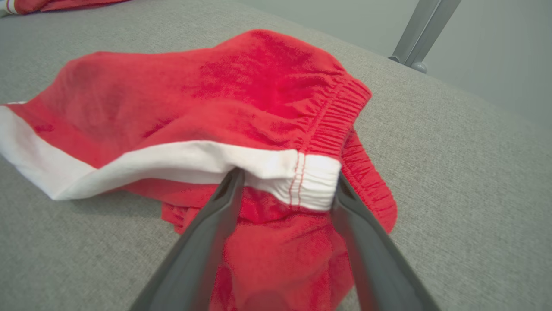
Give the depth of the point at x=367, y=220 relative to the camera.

7 cm

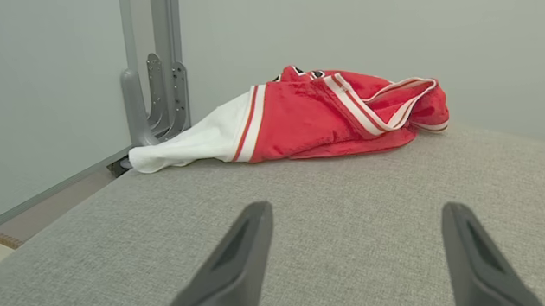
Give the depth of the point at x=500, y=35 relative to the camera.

65 cm

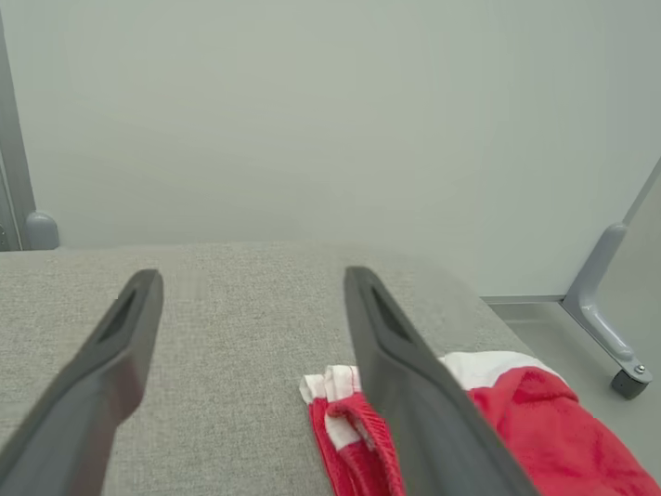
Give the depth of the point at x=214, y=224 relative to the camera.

60 cm

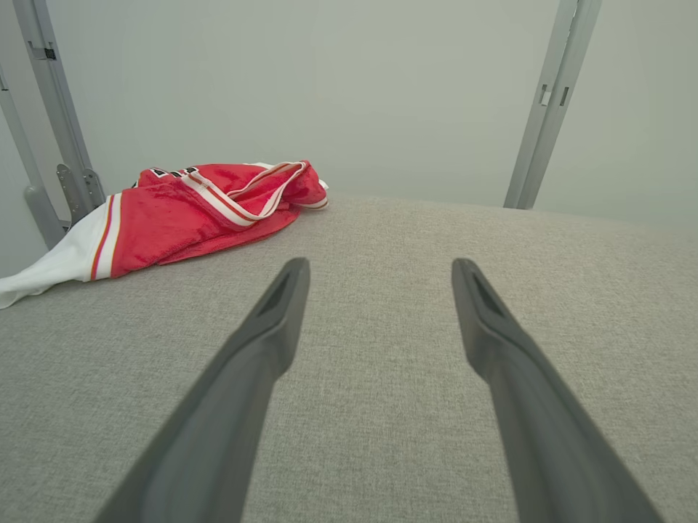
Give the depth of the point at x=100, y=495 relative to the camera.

17 cm

